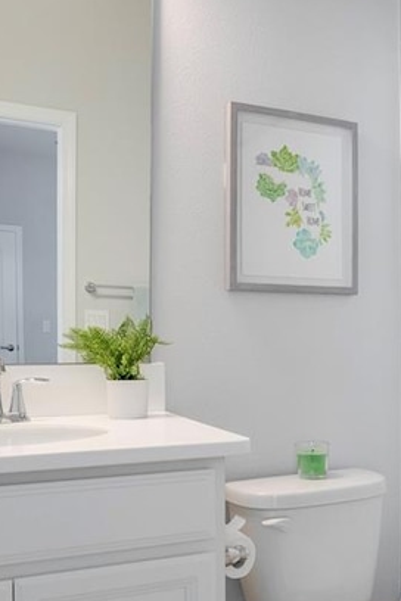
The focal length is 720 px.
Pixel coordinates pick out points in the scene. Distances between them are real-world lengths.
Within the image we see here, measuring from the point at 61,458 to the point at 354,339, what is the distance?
1.12 meters

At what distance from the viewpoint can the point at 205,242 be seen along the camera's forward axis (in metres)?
1.93

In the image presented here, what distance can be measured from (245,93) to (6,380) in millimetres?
972

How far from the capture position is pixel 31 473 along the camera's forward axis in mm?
1203

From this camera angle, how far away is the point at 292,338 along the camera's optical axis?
78.5 inches

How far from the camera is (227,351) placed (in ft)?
6.32

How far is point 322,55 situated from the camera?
6.81 feet

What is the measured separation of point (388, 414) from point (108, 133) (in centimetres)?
111

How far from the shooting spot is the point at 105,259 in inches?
70.5

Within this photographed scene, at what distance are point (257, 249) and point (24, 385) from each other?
0.70 metres

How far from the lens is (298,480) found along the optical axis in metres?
1.82

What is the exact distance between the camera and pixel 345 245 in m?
2.05

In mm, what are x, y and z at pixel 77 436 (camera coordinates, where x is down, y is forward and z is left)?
(293, 1556, 256)

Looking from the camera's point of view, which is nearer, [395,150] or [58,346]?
[58,346]

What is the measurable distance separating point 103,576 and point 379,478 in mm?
867

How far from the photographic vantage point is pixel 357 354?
6.78 feet

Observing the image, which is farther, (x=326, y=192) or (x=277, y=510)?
(x=326, y=192)

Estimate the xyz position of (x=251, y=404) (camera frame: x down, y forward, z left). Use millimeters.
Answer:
(286, 1940, -142)

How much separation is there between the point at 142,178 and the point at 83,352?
46 centimetres

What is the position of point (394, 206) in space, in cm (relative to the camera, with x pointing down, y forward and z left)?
(-28, 215, -59)
